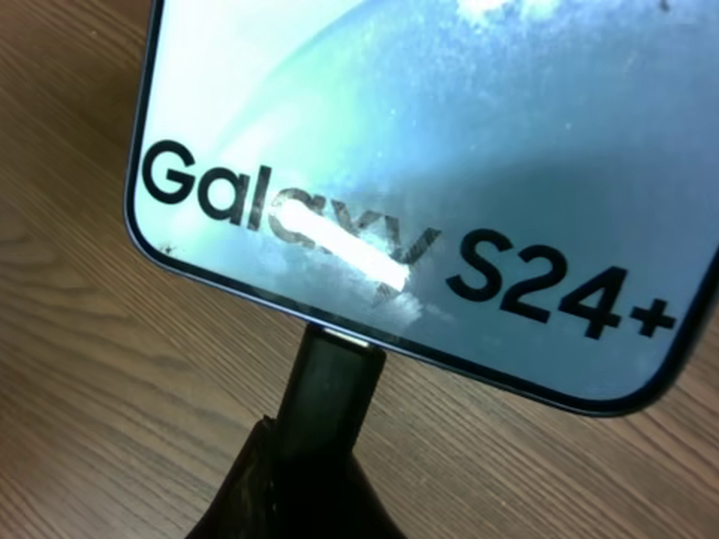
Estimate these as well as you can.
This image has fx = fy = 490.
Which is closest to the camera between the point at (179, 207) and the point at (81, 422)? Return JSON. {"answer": "point at (179, 207)"}
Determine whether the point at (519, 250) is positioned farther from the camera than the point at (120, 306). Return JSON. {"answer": false}
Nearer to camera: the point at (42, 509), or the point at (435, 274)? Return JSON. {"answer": "point at (435, 274)"}
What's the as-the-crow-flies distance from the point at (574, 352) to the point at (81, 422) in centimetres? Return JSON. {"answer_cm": 30.1}
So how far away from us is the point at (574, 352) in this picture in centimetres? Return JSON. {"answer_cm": 6.5}
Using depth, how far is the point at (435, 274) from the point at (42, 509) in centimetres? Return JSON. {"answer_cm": 31.8}
